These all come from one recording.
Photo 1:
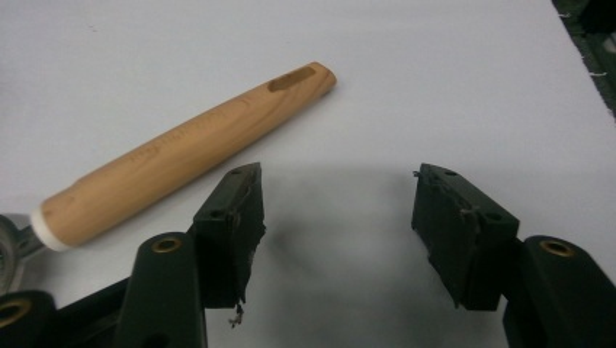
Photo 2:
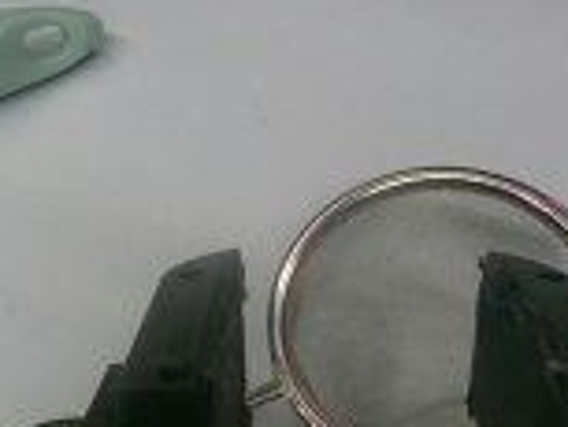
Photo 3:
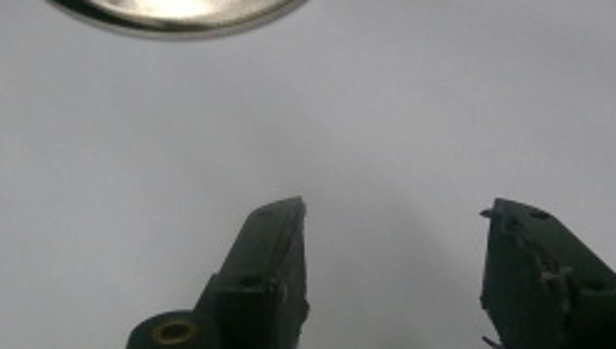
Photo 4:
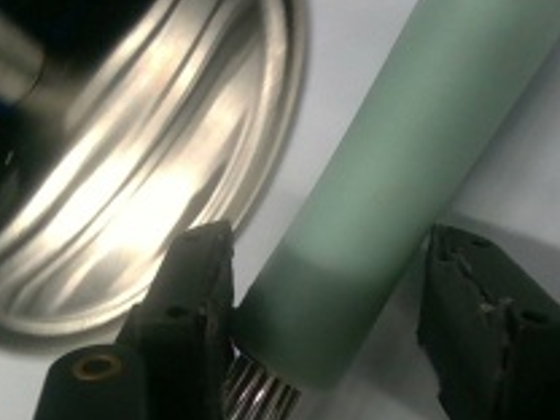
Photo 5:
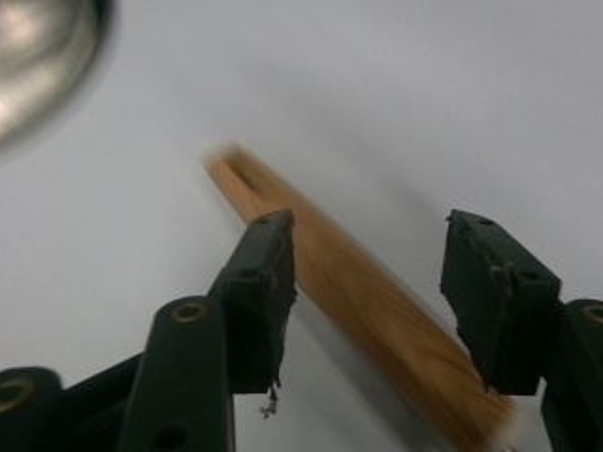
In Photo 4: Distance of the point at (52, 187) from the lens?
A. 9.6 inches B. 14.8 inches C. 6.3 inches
C
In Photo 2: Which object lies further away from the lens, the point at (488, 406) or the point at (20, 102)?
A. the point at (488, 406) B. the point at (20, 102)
B
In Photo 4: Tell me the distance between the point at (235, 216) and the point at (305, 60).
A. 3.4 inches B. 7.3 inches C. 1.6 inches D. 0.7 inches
C
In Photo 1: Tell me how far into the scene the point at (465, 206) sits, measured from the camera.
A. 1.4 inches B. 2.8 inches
B
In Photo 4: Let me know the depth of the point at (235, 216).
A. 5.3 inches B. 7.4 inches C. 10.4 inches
A
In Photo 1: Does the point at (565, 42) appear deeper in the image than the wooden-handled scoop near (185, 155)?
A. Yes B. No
A
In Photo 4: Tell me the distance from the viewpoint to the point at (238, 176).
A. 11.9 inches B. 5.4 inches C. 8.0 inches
B
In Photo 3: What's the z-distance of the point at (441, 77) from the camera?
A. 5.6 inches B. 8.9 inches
B
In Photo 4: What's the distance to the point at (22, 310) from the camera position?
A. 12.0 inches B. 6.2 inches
B
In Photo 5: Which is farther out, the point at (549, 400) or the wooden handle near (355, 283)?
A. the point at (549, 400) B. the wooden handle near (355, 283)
B
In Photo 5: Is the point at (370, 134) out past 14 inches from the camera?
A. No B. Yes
A
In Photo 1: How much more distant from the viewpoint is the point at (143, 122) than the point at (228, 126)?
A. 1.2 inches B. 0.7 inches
A
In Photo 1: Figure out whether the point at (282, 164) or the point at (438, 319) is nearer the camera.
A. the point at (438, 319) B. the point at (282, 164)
A
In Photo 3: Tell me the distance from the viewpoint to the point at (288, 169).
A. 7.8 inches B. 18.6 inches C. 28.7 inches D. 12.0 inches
A
